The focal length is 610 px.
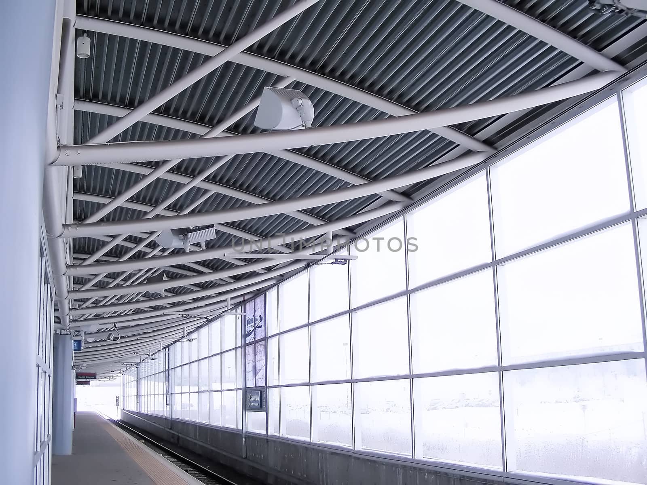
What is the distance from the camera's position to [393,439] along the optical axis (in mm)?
15477

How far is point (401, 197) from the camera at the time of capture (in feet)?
47.7

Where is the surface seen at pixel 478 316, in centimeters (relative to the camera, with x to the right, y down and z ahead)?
(315, 150, 1249)

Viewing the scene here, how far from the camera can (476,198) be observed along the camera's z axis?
1259 centimetres

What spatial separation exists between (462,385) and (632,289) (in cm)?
481

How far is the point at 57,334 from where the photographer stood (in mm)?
29719

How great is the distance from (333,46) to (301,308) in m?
13.9

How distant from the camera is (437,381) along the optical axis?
1362 centimetres

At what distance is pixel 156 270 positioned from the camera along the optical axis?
24391mm

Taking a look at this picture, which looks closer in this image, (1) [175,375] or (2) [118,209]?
(2) [118,209]

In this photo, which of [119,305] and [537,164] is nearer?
[537,164]

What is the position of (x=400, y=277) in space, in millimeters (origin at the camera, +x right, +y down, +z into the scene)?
(1906, 865, 15203)

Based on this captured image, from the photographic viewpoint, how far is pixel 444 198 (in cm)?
1369

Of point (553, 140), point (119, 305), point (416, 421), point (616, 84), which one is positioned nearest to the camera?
point (616, 84)

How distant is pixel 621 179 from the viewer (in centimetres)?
905

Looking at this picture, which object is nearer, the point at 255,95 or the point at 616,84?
the point at 616,84

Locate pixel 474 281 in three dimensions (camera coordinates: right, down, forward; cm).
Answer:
(308, 79, 1251)

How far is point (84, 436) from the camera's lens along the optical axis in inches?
1437

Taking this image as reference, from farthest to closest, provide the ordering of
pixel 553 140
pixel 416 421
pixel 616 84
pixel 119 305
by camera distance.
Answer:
pixel 119 305, pixel 416 421, pixel 553 140, pixel 616 84

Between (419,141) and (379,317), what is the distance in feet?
18.5

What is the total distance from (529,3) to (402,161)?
18.2 ft

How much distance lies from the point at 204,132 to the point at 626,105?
730cm

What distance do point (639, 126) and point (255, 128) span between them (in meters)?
6.89
